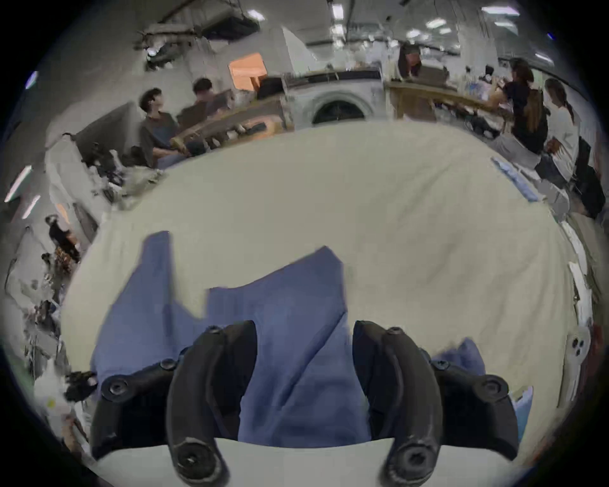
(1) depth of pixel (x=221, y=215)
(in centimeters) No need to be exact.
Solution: about 32 cm
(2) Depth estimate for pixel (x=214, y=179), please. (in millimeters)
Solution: about 456 mm
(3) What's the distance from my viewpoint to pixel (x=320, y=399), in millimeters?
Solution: about 115 mm
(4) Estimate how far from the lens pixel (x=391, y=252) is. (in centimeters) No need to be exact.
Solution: about 20 cm
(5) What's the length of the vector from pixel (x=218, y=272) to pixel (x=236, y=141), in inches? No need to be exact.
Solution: about 62 in
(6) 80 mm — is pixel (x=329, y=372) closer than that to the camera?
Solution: no
